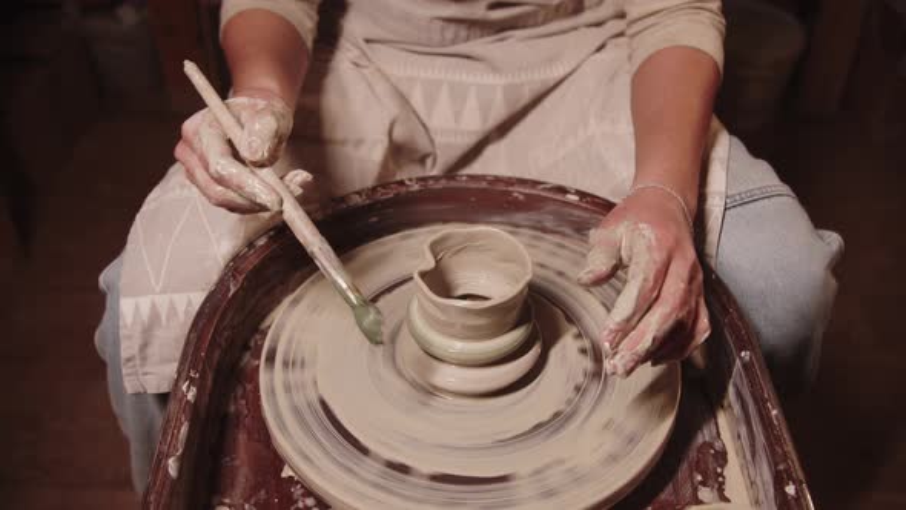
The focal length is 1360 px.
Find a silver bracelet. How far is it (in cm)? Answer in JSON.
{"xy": [670, 194], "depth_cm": 111.8}
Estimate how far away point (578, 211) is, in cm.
119.2
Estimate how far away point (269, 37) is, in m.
1.251
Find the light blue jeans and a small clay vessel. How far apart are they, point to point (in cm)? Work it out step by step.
Light blue jeans: at (748, 268), depth ≈ 117.4 cm
Small clay vessel: at (473, 311), depth ≈ 100.2 cm
Gap in the image plane ≈ 24.3 cm
Depth gap = 117.4 − 100.2 = 17.2 cm
Straight-line distance = √(gap in the image plane² + depth gap²) = √(24.3² + 17.2²) = 29.8 cm
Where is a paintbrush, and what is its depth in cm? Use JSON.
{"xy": [297, 217], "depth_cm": 103.8}
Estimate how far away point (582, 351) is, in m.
1.080
